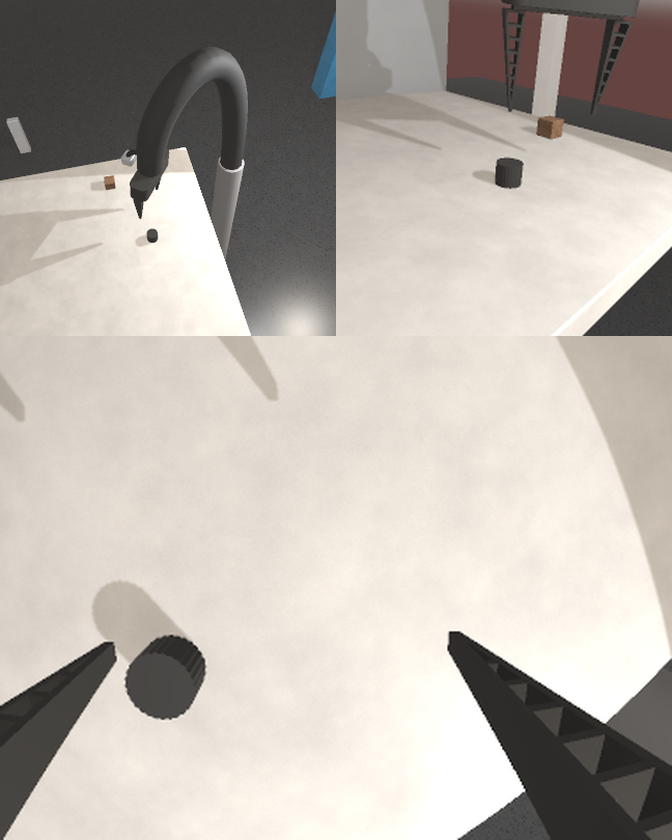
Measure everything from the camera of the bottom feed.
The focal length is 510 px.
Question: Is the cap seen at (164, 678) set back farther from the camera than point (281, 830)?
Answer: No.

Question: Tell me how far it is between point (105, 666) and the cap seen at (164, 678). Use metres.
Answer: 0.072

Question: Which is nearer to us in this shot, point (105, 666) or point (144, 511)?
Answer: point (105, 666)

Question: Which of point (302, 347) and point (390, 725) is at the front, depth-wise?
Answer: point (302, 347)

